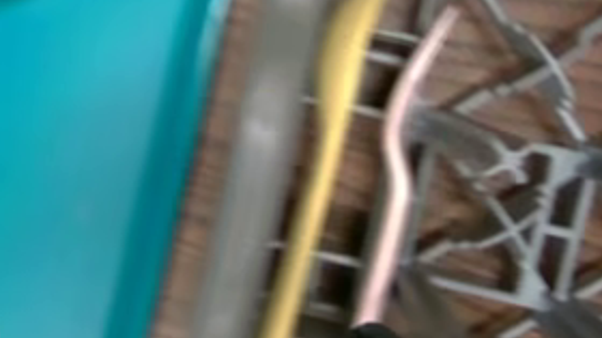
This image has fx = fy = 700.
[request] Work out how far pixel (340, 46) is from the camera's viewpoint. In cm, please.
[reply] 21 cm.
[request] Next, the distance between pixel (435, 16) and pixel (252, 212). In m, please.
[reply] 0.12 m.
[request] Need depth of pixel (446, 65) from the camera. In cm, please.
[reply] 26 cm.
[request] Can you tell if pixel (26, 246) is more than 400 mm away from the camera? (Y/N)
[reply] N.
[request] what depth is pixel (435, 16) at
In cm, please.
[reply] 24 cm.
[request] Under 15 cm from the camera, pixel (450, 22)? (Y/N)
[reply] N.
